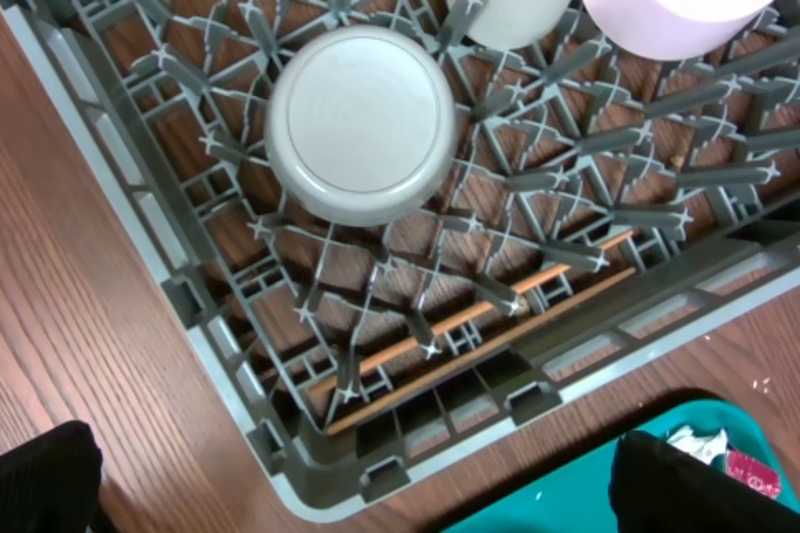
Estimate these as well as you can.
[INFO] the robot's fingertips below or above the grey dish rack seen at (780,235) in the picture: below
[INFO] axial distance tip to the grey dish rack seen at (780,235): 9 in
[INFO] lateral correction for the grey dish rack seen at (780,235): right
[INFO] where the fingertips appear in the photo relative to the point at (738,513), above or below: above
